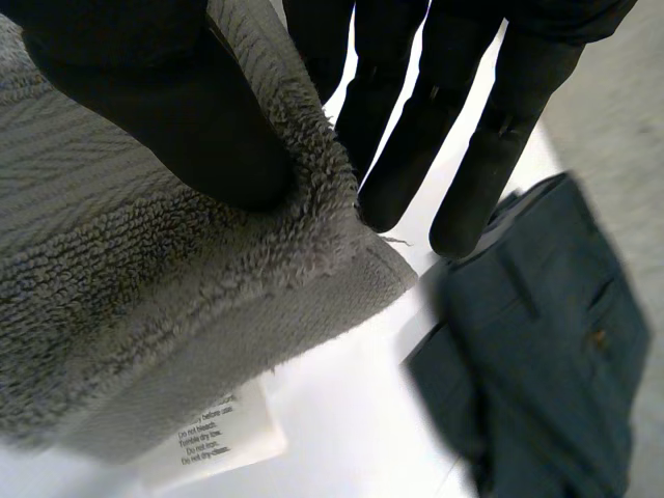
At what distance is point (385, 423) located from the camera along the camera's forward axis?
23.4cm

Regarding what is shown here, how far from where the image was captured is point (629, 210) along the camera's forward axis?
1.811ft

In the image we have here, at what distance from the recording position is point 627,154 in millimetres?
532

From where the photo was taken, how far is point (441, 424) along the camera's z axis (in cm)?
25.3

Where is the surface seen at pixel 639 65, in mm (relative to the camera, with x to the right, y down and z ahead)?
(380, -219, 494)

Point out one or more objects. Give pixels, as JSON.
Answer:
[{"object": "white care label", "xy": [213, 430]}]

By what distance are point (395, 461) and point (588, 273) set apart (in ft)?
0.734

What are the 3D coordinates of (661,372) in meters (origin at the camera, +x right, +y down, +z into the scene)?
(0.490, 0.188, 0.596)

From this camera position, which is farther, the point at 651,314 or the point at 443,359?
the point at 651,314

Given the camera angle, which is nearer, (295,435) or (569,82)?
(295,435)

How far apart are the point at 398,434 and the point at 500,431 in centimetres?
6.5

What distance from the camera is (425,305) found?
0.286 metres

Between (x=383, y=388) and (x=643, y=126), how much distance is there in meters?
0.513

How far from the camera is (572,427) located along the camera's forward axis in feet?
0.809

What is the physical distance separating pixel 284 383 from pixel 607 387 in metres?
0.240

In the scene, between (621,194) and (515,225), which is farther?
(621,194)

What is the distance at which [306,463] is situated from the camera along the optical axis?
0.195 meters

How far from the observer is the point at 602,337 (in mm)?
314
